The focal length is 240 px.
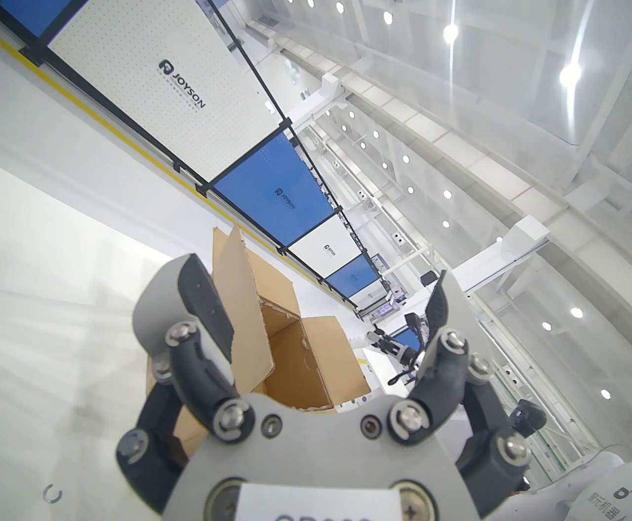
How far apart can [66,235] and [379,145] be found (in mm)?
10331

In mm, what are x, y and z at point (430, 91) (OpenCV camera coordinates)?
(3655, -5758, 7684)

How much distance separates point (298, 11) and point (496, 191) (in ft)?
33.17

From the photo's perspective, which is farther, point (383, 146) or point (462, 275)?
point (383, 146)

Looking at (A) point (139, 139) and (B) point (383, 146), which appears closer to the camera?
(A) point (139, 139)

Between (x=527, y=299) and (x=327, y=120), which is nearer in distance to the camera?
(x=527, y=299)

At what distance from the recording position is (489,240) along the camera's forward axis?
7945 millimetres

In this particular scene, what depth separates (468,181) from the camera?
782.3cm

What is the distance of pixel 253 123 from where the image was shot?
2.20m

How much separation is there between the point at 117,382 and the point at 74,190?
1.44m

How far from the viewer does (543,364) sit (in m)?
7.64

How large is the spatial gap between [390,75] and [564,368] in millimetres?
11820

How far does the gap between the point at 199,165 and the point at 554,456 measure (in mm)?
11399

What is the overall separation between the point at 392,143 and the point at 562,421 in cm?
1095.7

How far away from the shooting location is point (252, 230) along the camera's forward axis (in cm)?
320.8

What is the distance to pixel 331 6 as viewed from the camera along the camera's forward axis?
25.681 feet

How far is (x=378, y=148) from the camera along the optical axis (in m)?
9.28

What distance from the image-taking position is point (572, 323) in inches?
267.27

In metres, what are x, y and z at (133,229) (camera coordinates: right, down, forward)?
(-1.161, -0.193, 1.400)

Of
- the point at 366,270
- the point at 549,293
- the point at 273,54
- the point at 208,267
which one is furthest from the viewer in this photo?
the point at 273,54

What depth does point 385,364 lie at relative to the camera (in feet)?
6.94

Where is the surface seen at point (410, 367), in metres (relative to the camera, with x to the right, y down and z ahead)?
(0.238, 0.288, 0.629)

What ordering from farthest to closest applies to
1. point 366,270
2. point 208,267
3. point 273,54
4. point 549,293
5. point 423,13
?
1. point 273,54
2. point 549,293
3. point 423,13
4. point 366,270
5. point 208,267
